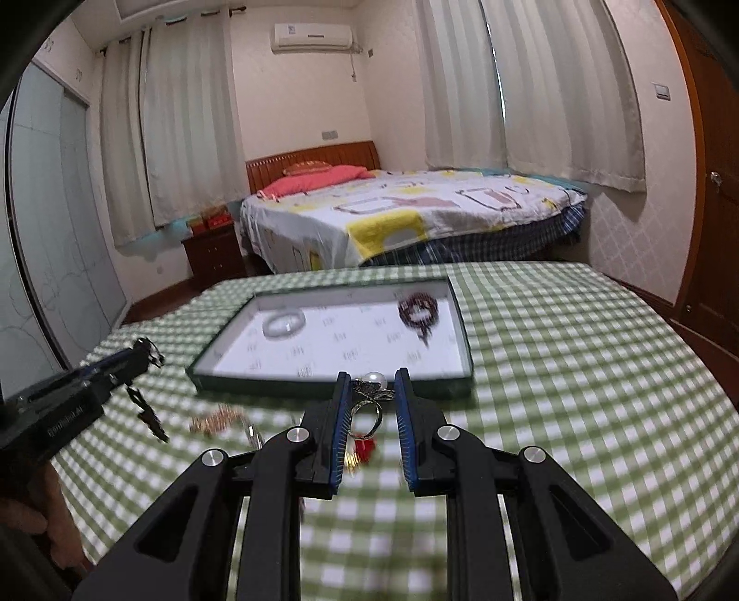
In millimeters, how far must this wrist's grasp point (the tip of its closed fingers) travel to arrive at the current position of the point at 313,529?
137

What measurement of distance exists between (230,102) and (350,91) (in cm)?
131.1

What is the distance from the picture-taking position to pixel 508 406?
0.236 m

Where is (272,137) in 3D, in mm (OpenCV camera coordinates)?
(-960, -1641, 2209)

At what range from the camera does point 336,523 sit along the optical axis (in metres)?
0.164

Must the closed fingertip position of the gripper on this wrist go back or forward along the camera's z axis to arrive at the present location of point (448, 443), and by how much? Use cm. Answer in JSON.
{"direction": "back", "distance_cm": 6.1}

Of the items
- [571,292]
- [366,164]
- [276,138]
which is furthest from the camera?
[366,164]

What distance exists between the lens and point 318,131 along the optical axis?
95.39 inches

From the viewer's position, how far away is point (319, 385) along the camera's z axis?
0.263m

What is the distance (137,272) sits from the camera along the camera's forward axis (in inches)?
75.98

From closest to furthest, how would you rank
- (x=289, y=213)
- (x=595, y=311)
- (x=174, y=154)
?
(x=595, y=311) → (x=289, y=213) → (x=174, y=154)

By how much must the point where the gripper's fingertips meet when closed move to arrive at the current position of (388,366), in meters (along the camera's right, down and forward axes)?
(0.016, 0.027, 0.185)

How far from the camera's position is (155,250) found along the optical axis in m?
1.969

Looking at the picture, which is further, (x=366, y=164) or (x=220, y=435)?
(x=366, y=164)

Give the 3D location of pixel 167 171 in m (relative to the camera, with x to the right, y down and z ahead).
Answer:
(-1.739, -1.169, 1.707)

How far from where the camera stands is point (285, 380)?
26.5 centimetres

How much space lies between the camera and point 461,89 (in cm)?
147.7

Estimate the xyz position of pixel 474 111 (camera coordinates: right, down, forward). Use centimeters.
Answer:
(68.9, -135.0, 149.0)

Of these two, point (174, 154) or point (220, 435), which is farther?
point (174, 154)

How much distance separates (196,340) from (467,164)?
6.543ft

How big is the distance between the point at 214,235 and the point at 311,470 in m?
2.342

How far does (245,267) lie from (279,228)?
1.231 meters

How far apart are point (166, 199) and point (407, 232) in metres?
2.253

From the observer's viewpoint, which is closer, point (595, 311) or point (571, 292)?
point (595, 311)

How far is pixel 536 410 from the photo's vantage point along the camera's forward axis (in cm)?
22.4

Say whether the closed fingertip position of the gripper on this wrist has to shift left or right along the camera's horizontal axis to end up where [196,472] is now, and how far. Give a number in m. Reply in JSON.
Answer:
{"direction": "left", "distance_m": 0.045}

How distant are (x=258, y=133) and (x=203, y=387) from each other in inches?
105.16
